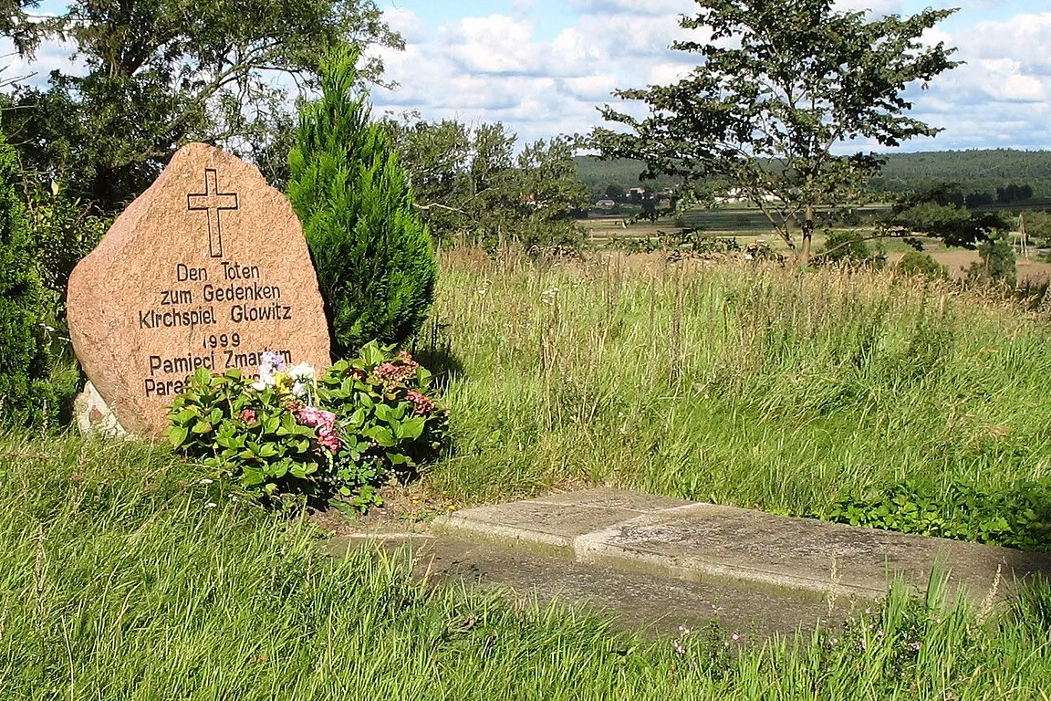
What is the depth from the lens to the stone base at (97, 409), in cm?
642.6
